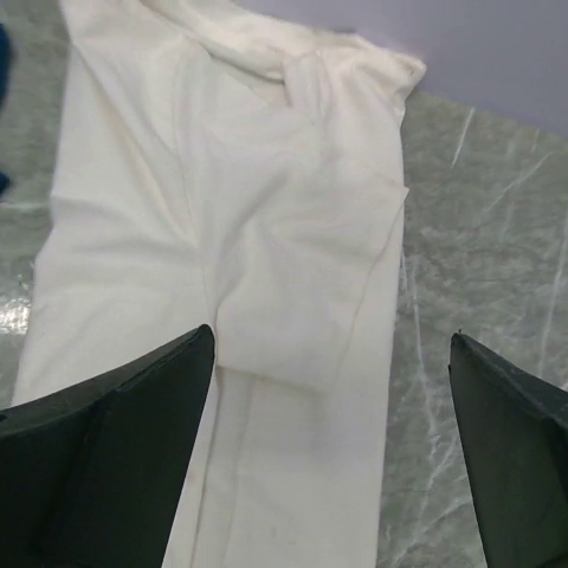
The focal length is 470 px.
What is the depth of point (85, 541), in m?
0.080
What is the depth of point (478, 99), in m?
0.425
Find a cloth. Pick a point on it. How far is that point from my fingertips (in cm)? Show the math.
Where the fingertips would meet: at (330, 342), depth: about 14.9 cm
Cloth: at (227, 195), depth: about 33.2 cm
Forward = object depth - fingertip depth = 33.2 - 14.9 = 18.3 cm
Right of the fingertips: about -8.1 cm
Down from the fingertips: about -8.3 cm
Total distance = sqrt(forward^2 + right^2 + down^2) = sqrt(18.3^2 + (-8.1)^2 + (-8.3)^2) = 21.7 cm
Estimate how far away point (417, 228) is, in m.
0.395
